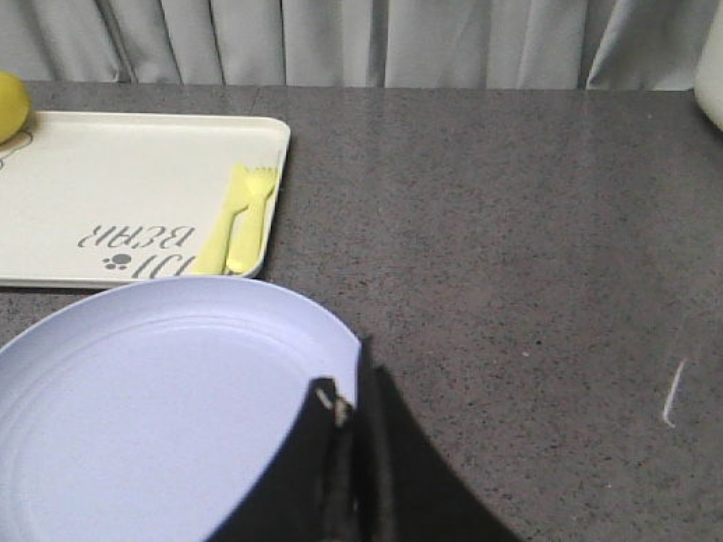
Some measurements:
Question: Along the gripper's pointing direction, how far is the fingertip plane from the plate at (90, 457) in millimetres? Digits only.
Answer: 206

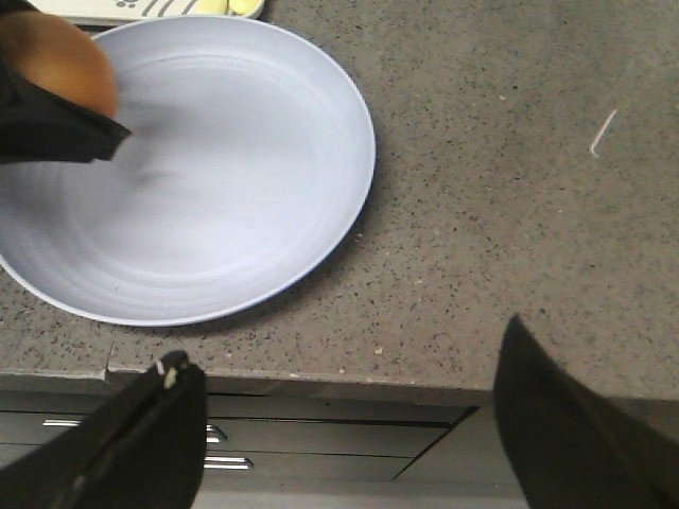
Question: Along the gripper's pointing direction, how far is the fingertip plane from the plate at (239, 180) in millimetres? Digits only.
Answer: 223

